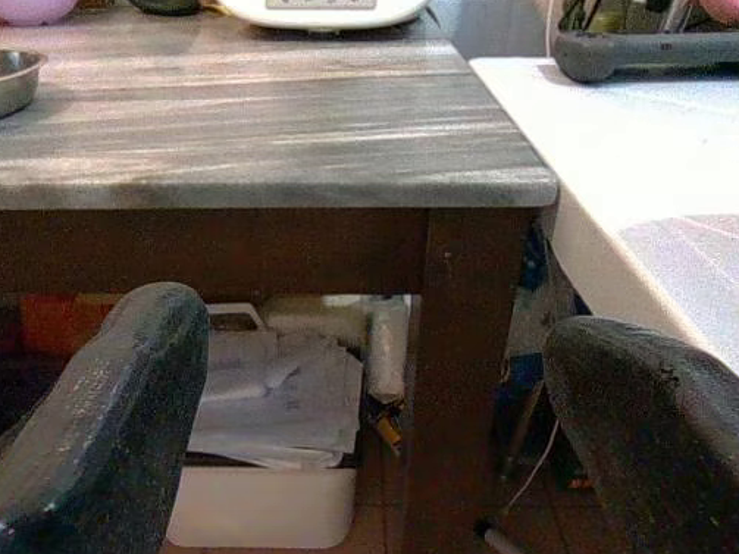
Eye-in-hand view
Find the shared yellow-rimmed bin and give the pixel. This photo doesn't show any shared yellow-rimmed bin.
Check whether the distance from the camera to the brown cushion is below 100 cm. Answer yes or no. I can't tell, because I don't see any brown cushion.
